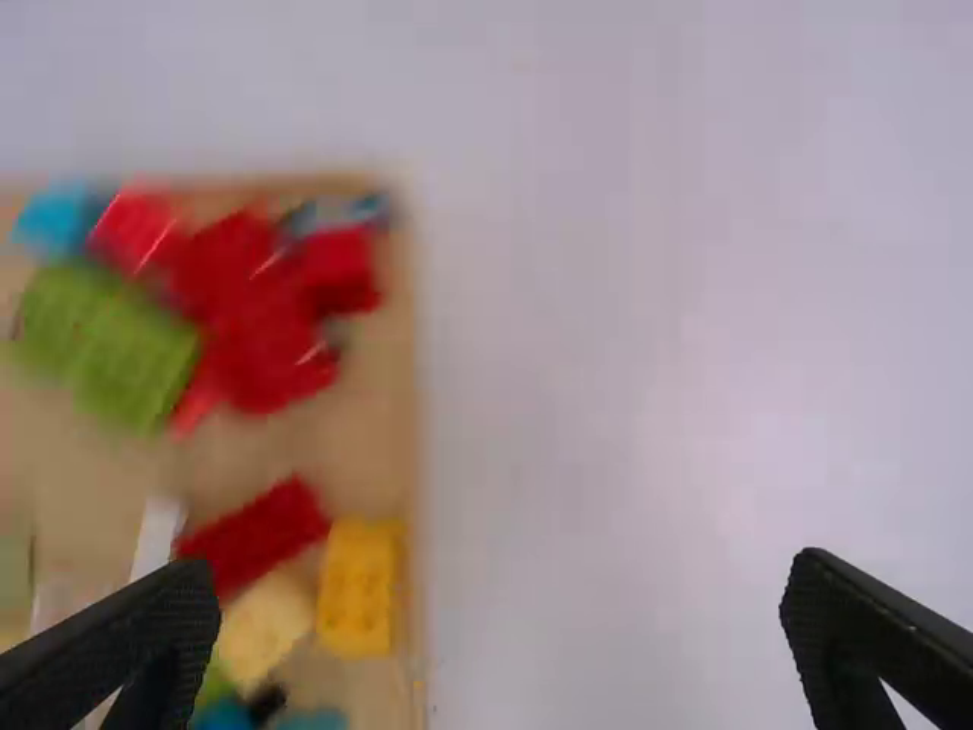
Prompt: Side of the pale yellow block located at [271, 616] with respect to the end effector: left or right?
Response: left

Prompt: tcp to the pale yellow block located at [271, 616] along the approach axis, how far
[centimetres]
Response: 12.2 centimetres

